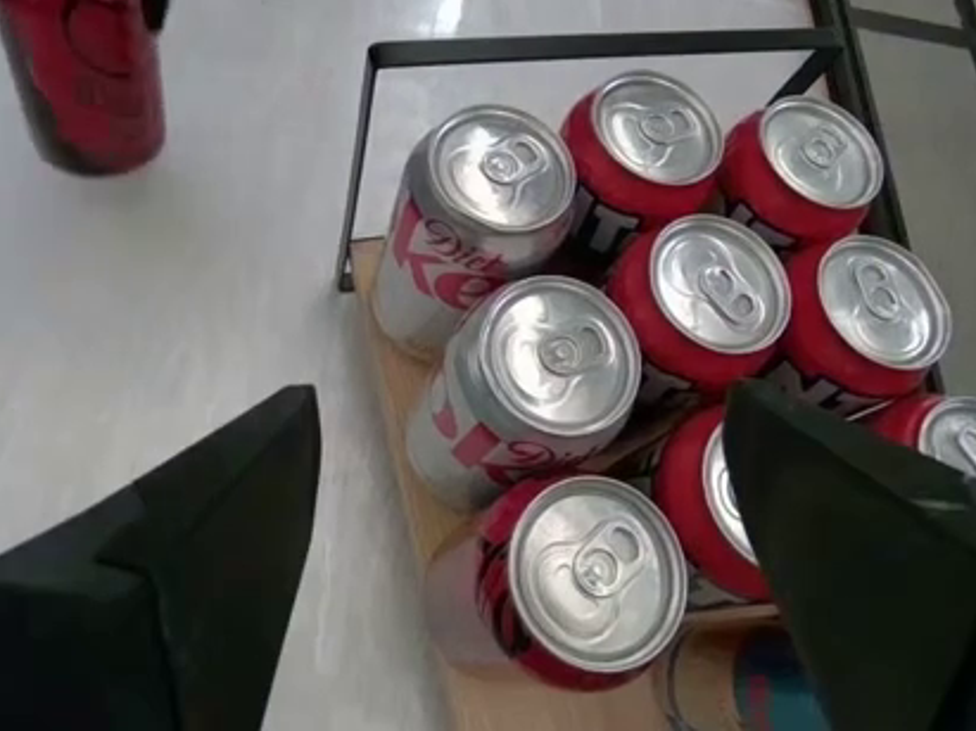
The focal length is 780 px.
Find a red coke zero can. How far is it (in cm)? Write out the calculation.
Position in the image: (870, 323)
Edges: (791, 315), (948, 339)
Apparent size = √((948 − 791)² + (339 − 315)²) = 159 px
Real size ≈ 6.0 cm
Distance from the camera = focal length × real size ÷ apparent size = 780 × 6.0 ÷ 159 = 29.4 cm
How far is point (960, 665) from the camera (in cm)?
6.7
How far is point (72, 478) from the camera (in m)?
0.365
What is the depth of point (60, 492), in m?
0.361
